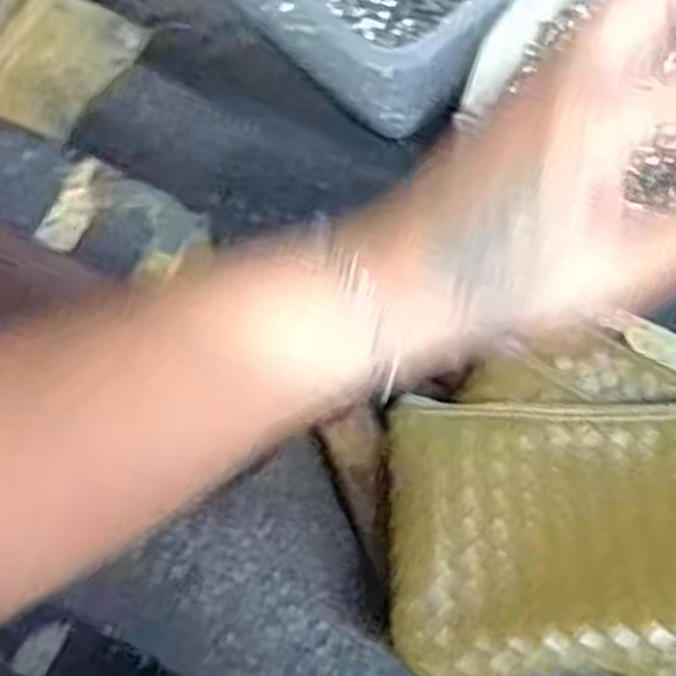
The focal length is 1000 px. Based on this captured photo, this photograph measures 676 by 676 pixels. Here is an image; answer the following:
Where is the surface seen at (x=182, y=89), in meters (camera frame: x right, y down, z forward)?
(-0.082, -0.133, 0.548)

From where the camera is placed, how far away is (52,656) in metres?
0.43

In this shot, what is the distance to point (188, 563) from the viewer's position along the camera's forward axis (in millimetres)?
448

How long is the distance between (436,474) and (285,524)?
0.302 ft

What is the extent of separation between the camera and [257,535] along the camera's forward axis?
45.3cm

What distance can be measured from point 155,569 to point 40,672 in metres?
0.06

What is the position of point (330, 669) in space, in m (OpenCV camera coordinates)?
(-0.002, 0.143, 0.428)

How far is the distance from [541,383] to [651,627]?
11.4cm

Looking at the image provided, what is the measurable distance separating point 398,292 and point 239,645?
0.771ft

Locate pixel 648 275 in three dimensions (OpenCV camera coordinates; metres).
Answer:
(0.081, -0.016, 0.256)

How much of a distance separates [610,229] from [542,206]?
0.02 m

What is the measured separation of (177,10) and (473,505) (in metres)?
0.37

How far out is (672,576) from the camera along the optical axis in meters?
0.38

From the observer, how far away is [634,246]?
9.88 inches

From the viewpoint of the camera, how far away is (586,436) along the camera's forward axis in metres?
0.41

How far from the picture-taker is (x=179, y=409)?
273 millimetres

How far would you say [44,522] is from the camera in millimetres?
272

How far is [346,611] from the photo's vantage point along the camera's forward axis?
43.7 centimetres
